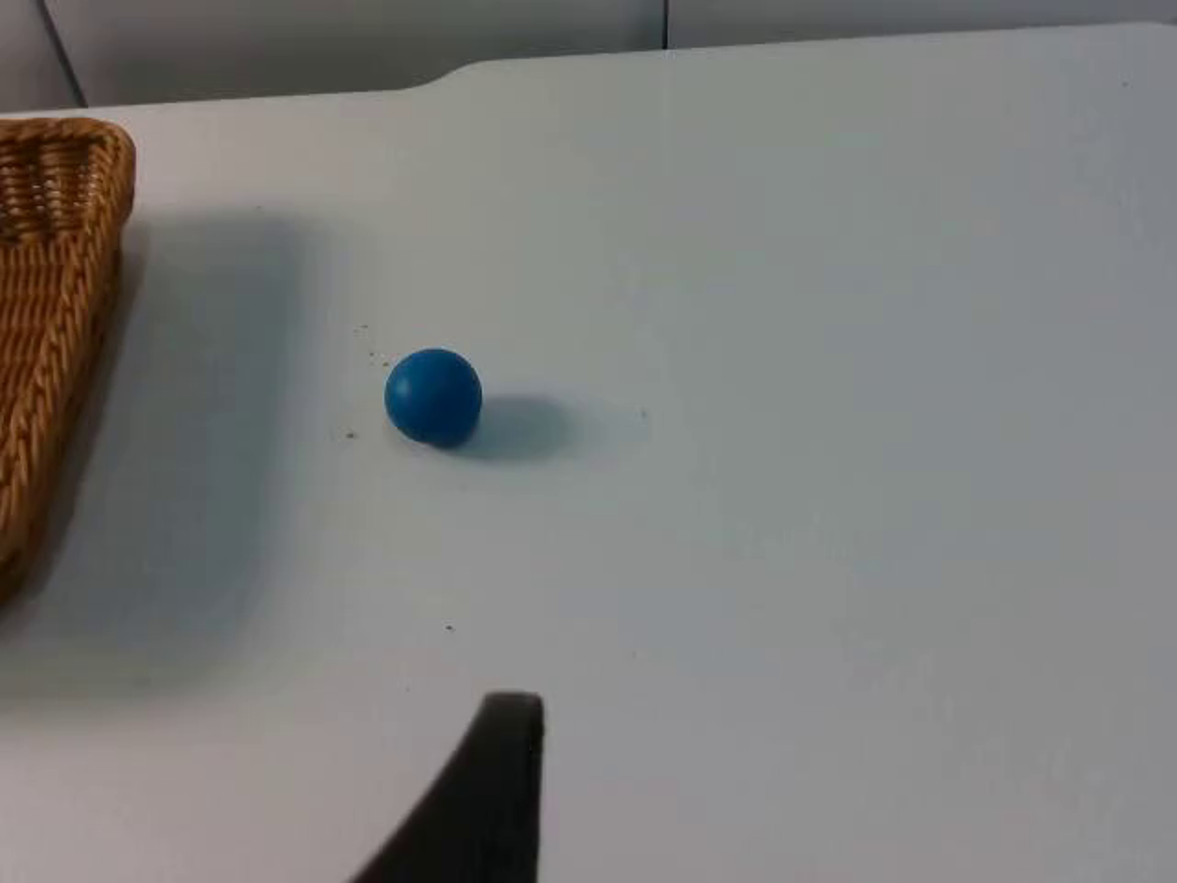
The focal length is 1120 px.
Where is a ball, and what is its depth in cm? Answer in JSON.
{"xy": [436, 394], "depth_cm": 45.7}
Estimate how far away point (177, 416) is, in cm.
51.3
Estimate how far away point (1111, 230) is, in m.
0.58
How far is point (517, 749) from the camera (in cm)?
10.1
